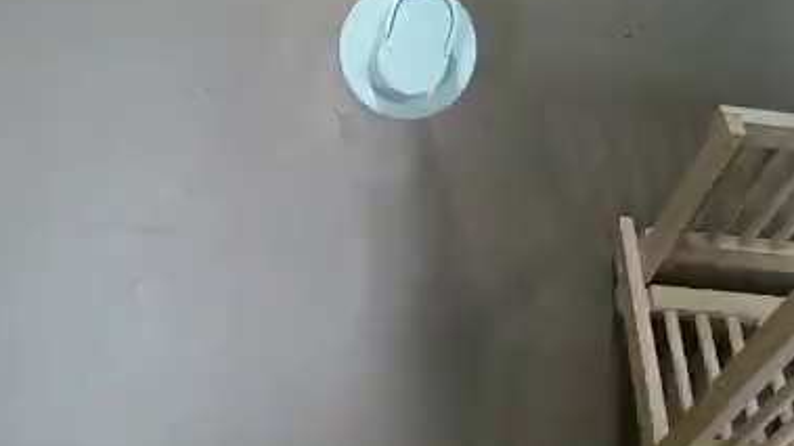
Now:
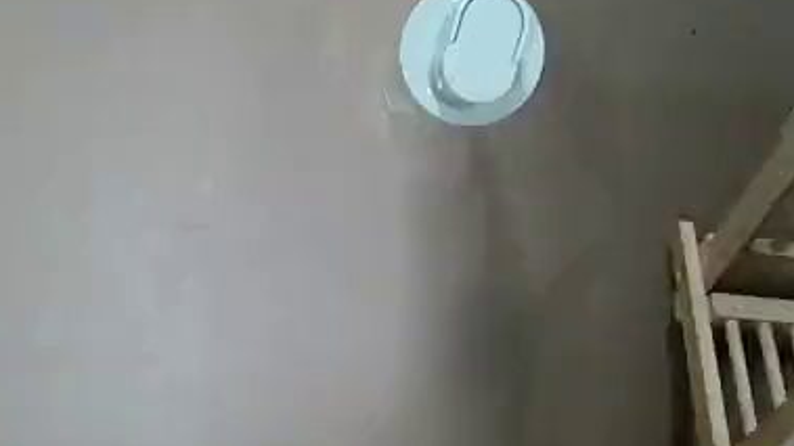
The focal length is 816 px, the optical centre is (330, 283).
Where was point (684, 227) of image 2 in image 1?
[624, 223]
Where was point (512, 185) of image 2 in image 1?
[459, 184]
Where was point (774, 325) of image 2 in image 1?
[710, 316]
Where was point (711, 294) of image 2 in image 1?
[650, 286]
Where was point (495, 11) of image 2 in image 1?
[426, 8]
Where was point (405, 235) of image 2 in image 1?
[356, 234]
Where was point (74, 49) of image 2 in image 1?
[28, 54]
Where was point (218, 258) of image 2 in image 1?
[174, 259]
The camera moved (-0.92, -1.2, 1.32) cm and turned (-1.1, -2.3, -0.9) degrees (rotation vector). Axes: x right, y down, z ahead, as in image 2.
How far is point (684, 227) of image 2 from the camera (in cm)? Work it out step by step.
Same point in image 1: (624, 223)
Lens distortion: small
Corrected for the turn = (624, 223) rotated by (1.1, 2.3, 0.9) degrees = (663, 211)
Shift in x = 663 - 684 = -21 px
Pixels from centre = 663 - 330 = 333 px
Depth = (focal length * move right - pixels from centre * move ahead) / shift = (816 * (-0.92) - 333 * 1.32) / (-21) = (-750.72 - 439.56) / (-21) = -1190.28 / (-21) = 56.7 cm
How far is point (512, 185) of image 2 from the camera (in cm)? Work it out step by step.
Same point in image 1: (459, 184)
Lens distortion: small
Corrected for the turn = (459, 184) rotated by (1.1, 2.3, 0.9) degrees = (495, 170)
Shift in x = 495 - 512 = -17 px
Pixels from centre = 495 - 330 = 165 px
Depth = (focal length * move right - pixels from centre * move ahead) / shift = (816 * (-0.92) - 165 * 1.32) / (-17) = (-750.72 - 217.8) / (-17) = -968.52 / (-17) = 57.0 cm
